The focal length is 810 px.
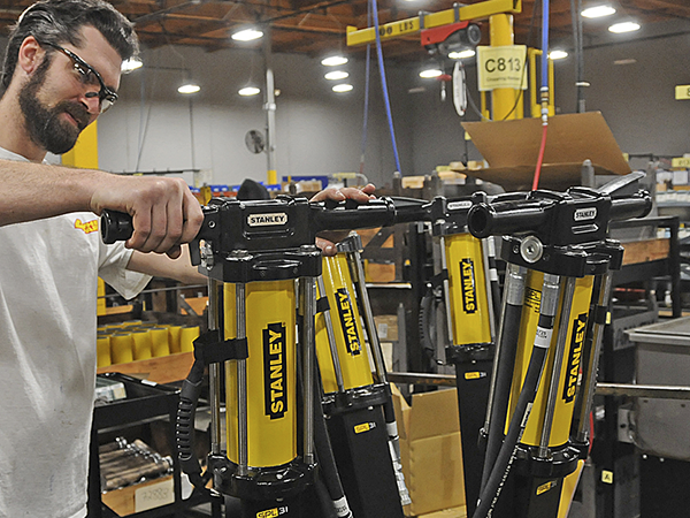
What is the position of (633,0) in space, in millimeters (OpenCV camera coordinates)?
(4594, -4130, 13366)

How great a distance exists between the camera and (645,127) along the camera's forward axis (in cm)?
1565

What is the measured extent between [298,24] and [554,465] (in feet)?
44.6

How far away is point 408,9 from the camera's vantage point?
1380 centimetres

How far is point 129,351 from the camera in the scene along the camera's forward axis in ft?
14.7

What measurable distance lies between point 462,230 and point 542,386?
663mm

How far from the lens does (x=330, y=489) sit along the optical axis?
1.38 metres

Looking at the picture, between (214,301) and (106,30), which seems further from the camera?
(106,30)

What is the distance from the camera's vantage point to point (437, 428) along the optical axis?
2.82m

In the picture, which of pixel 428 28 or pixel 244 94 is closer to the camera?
pixel 428 28

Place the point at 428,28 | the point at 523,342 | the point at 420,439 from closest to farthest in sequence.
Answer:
the point at 523,342
the point at 420,439
the point at 428,28

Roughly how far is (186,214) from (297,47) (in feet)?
54.8

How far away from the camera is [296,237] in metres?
1.15

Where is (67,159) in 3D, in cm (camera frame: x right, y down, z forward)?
(-275, -99, 791)

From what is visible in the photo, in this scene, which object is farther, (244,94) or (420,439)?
(244,94)

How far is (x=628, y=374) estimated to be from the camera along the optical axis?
3.59m

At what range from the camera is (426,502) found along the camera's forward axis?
2711 mm

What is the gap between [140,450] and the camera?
155 inches

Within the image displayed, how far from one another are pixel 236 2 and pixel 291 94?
19.4 feet

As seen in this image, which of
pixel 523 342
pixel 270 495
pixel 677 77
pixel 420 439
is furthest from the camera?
pixel 677 77

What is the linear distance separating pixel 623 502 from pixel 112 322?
355 centimetres

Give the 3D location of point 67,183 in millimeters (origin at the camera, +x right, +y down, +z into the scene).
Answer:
(-344, -93, 989)

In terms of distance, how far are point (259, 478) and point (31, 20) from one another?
3.09ft
